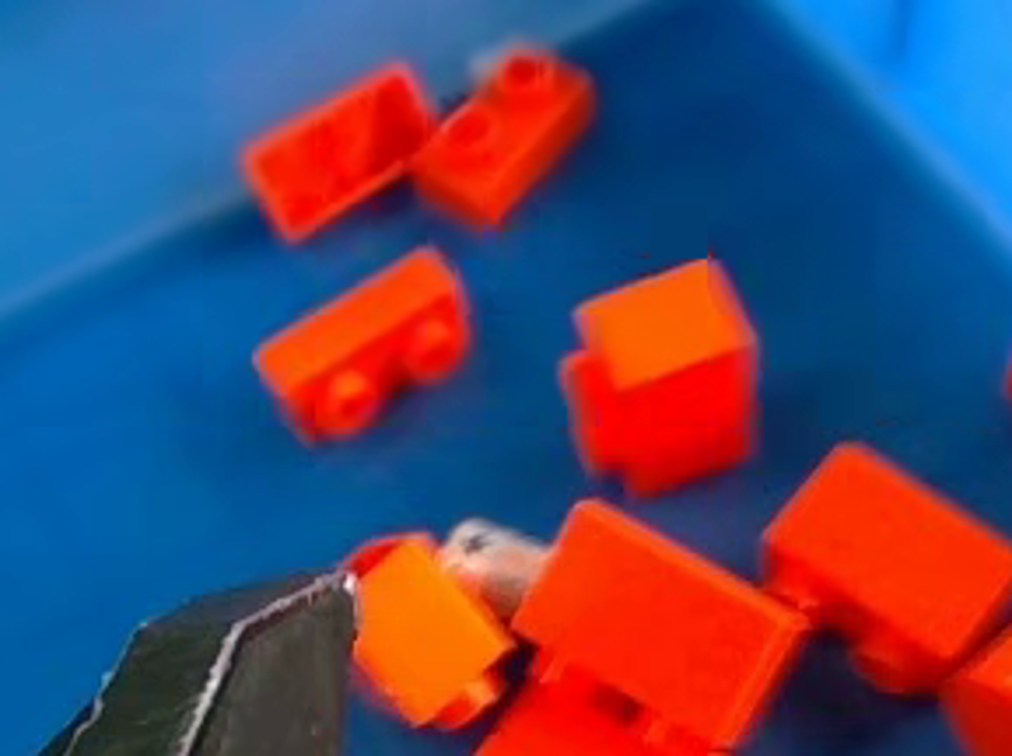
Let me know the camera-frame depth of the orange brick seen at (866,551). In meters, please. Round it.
0.18
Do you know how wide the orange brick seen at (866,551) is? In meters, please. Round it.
0.03
